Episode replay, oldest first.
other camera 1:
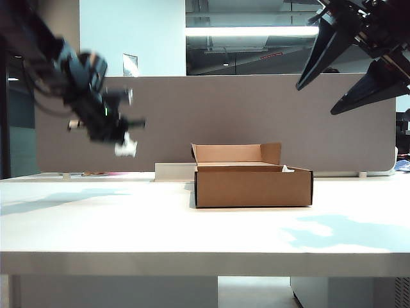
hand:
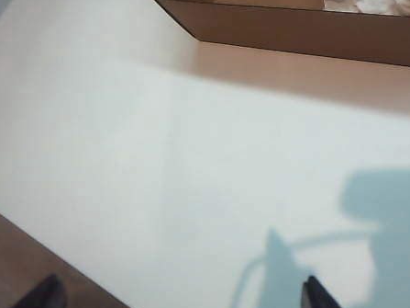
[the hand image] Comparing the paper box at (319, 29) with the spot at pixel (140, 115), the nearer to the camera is the paper box at (319, 29).
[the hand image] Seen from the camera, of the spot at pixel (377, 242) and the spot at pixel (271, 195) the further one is the spot at pixel (271, 195).
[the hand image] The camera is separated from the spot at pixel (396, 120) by 9.6 in.
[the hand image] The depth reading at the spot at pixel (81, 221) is 13.7 in.
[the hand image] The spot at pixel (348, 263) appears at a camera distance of 9.5 in.
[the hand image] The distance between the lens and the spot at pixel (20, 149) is 16.1 in.
